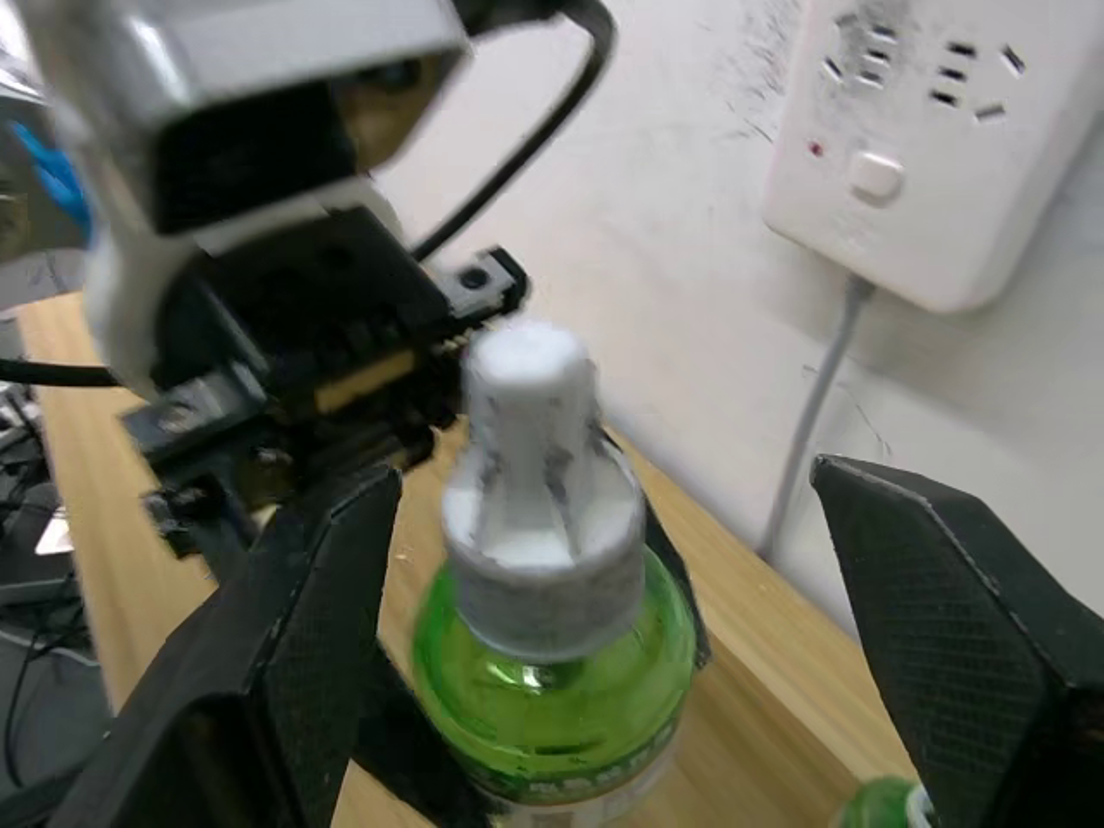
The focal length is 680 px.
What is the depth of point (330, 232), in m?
0.127
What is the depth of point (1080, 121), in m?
0.201
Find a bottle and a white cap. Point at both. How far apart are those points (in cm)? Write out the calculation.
Bottle: at (554, 637), depth ≈ 10.5 cm
White cap: at (542, 504), depth ≈ 9.8 cm
Difference across the image ≈ 2.2 cm
Depth difference = 10.5 - 9.8 = 0.7 cm
Distance = √(difference across the image² + depth difference²) = √(2.2² + 0.7²) = 2.3 cm
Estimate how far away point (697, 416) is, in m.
0.412
